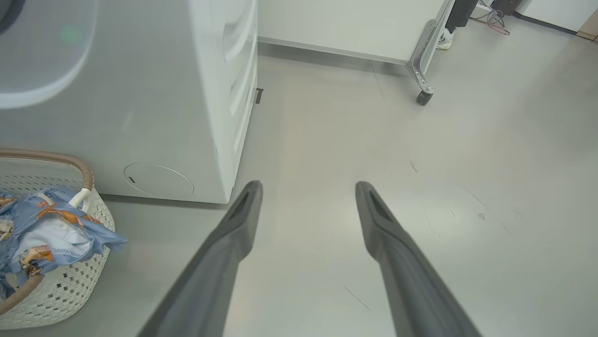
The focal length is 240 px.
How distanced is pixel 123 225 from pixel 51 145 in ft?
0.544

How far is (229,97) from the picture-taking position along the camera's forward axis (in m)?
0.393

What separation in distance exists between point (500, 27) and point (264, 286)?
9.050 ft

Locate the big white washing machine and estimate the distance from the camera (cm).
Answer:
[159,88], 26.5 cm

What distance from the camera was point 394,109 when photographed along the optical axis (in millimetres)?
808

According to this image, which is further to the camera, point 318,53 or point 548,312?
point 318,53

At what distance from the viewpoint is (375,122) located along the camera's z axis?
743 mm

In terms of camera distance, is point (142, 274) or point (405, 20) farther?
point (405, 20)

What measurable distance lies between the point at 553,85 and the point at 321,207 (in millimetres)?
1604

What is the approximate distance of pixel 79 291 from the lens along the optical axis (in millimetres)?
295

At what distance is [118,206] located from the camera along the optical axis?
0.433 m

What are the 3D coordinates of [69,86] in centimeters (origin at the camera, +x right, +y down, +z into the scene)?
(-25.3, -9.1, 25.8)

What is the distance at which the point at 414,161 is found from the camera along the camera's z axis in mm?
642

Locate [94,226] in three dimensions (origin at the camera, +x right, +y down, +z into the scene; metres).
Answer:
(-0.219, 0.062, 0.243)

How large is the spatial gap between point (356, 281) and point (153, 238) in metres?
0.363

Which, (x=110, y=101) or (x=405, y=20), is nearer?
(x=110, y=101)

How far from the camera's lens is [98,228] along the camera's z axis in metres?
0.247

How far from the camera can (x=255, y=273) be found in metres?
0.389
